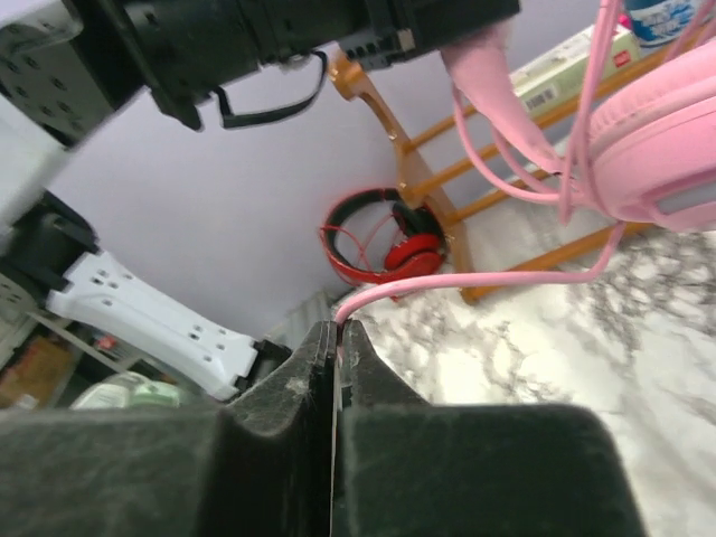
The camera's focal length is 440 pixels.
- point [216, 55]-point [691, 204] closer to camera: point [691, 204]
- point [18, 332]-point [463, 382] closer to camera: point [463, 382]
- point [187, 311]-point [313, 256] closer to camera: point [187, 311]
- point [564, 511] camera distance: 3 centimetres
